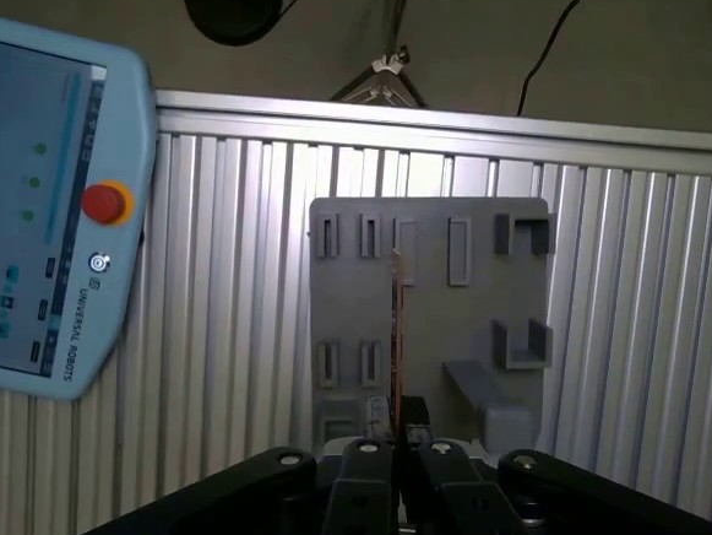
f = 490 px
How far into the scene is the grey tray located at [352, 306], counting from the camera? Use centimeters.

Roughly 42.3 cm from the viewpoint.

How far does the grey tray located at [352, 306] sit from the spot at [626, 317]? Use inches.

Just about 9.8 in.

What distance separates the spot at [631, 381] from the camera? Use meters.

The camera is 0.441 m from the spot at [631, 381].

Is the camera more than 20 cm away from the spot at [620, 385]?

yes

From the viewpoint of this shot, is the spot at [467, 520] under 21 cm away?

yes

